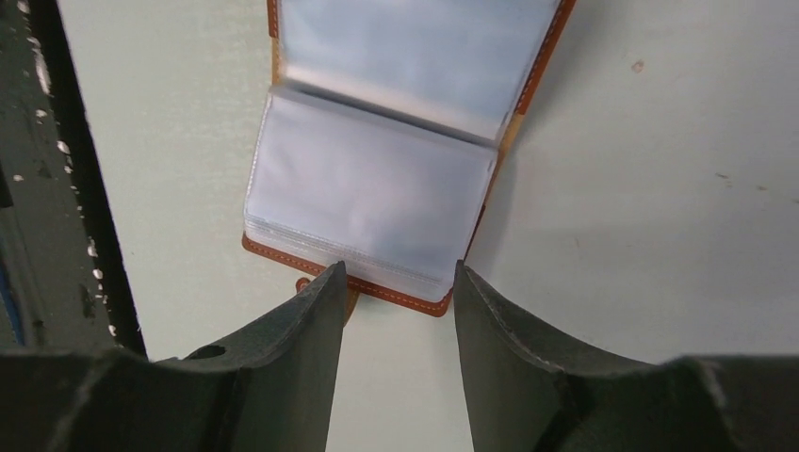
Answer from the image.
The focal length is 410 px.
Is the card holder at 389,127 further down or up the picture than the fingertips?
up
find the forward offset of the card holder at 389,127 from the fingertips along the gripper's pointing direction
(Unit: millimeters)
48 mm
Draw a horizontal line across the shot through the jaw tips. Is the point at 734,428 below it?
yes
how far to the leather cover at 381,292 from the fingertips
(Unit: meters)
0.038 m
